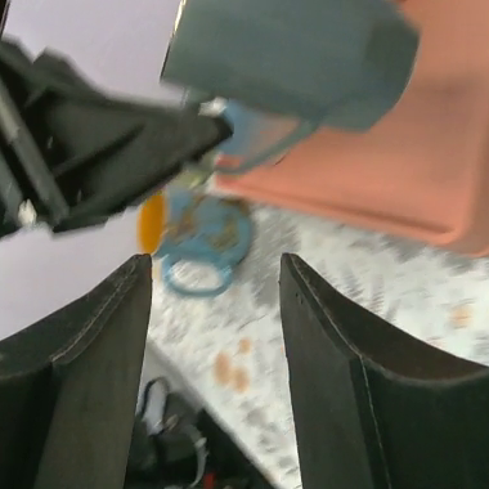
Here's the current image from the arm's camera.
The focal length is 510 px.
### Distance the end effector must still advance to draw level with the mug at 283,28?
~10.7 cm

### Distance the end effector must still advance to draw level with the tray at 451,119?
~20.4 cm

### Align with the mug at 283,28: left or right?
right

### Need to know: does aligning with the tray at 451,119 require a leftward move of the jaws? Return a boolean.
false

